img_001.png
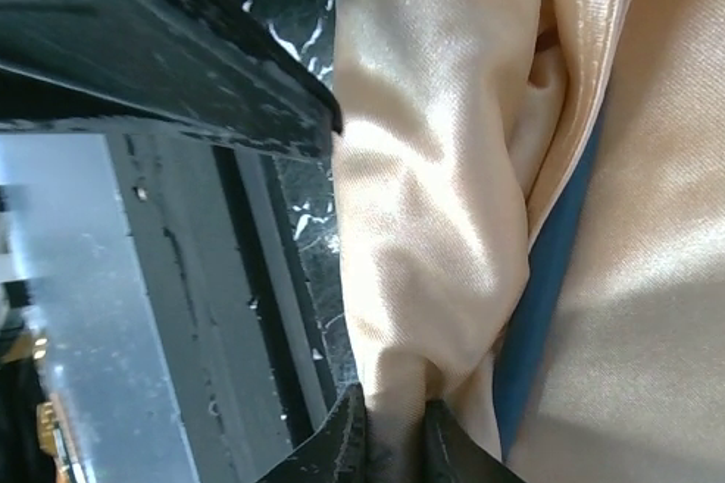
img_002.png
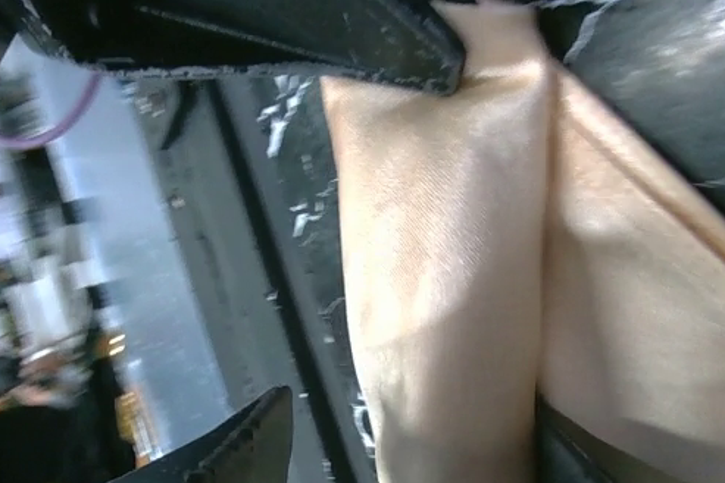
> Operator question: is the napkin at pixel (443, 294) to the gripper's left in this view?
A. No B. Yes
A.
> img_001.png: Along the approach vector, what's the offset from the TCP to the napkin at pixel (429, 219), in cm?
1.1 centimetres
